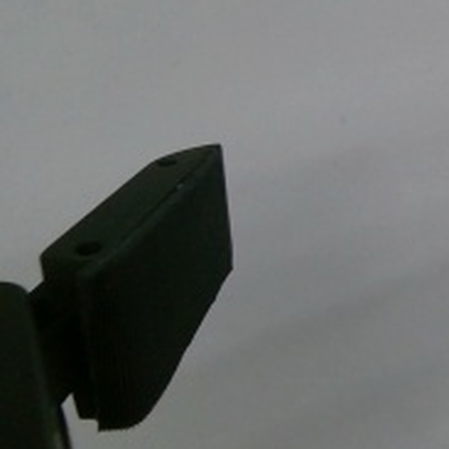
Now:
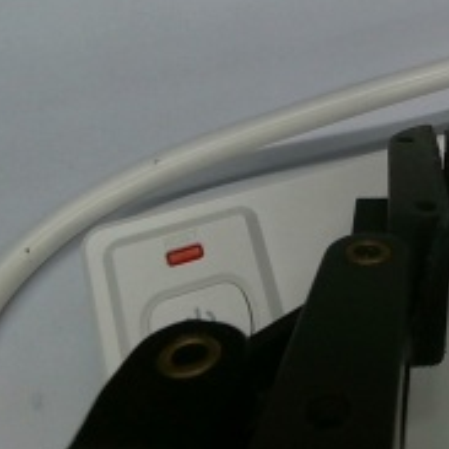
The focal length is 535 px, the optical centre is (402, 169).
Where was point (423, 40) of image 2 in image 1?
out of view
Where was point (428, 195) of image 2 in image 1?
on the gripper
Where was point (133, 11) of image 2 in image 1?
out of view
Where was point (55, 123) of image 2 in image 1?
out of view
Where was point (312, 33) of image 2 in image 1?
out of view
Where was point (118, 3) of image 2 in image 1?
out of view
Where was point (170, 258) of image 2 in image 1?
out of view
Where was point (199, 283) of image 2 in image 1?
out of view
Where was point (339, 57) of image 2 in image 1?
out of view
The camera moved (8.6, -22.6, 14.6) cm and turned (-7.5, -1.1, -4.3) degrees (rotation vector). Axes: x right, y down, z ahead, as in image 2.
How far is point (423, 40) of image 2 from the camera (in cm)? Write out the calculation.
Match in image 1: out of view, so can't triangulate
Depth by eye ≈ 16.0 cm
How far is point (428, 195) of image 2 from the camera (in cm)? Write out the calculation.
Match in image 1: it moves with the camera, so can't triangulate
Depth by eye ≈ 8.4 cm
